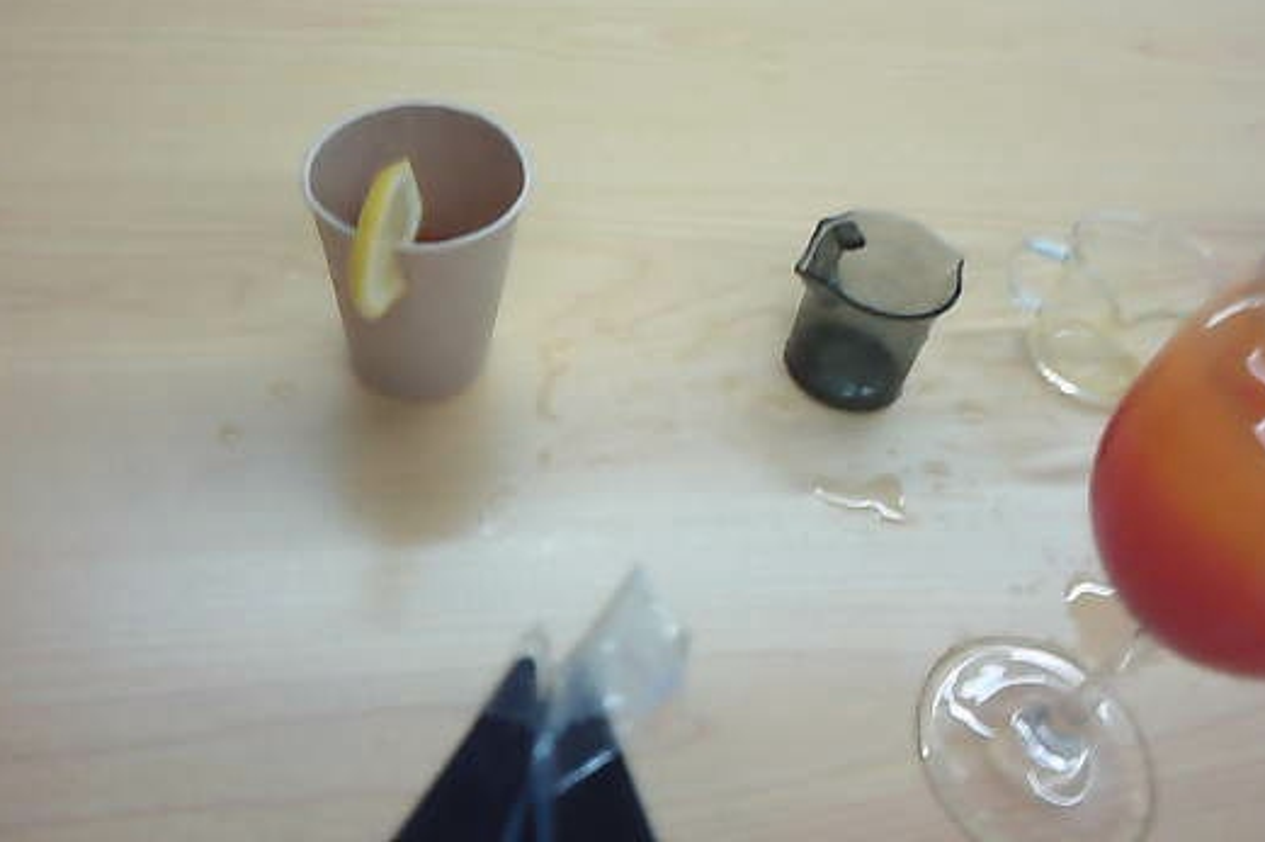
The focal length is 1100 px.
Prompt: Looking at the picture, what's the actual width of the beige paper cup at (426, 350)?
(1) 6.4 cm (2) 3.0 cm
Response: (1) 6.4 cm

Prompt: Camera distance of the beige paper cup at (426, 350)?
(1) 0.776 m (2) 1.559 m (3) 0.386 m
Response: (3) 0.386 m

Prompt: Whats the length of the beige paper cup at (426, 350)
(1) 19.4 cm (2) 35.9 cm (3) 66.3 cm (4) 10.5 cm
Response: (4) 10.5 cm

